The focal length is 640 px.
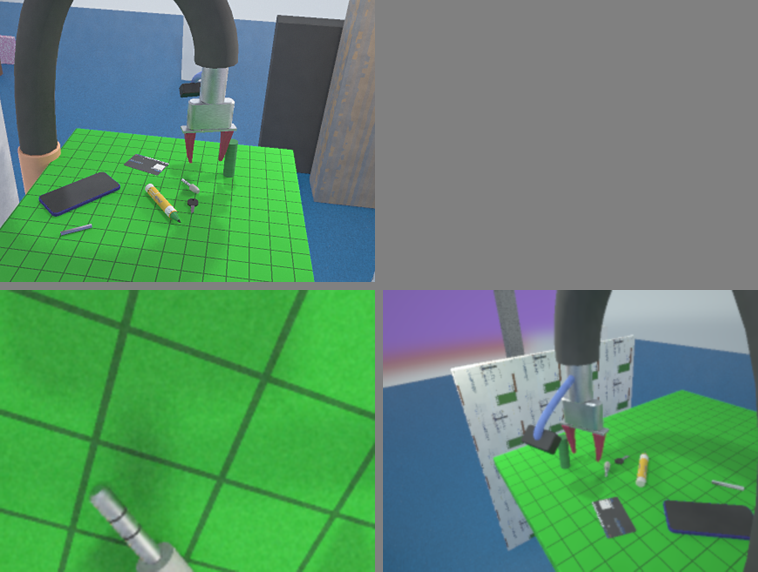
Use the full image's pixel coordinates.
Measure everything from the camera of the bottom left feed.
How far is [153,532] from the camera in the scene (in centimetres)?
19.9

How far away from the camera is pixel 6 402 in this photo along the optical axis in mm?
178

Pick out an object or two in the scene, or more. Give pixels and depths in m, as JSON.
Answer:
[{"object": "plug", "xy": [153, 558], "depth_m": 0.193}]

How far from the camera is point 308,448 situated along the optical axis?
0.570ft

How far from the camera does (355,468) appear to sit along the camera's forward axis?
17.6 centimetres

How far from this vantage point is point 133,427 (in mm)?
177

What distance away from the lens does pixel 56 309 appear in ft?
0.53
